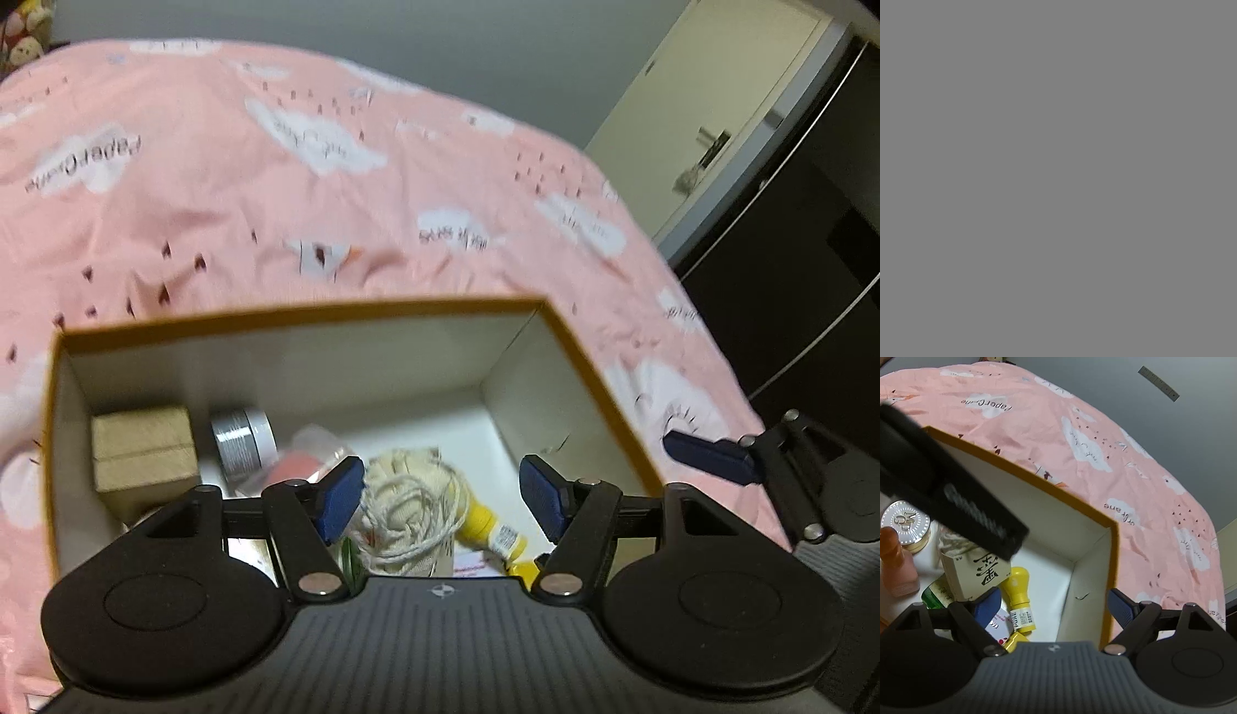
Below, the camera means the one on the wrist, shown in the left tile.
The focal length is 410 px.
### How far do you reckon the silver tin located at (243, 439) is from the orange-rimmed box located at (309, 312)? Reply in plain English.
approx 8.2 cm

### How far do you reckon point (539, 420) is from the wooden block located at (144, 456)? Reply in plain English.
approx 25.8 cm

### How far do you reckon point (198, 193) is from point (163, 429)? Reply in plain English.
approx 28.3 cm

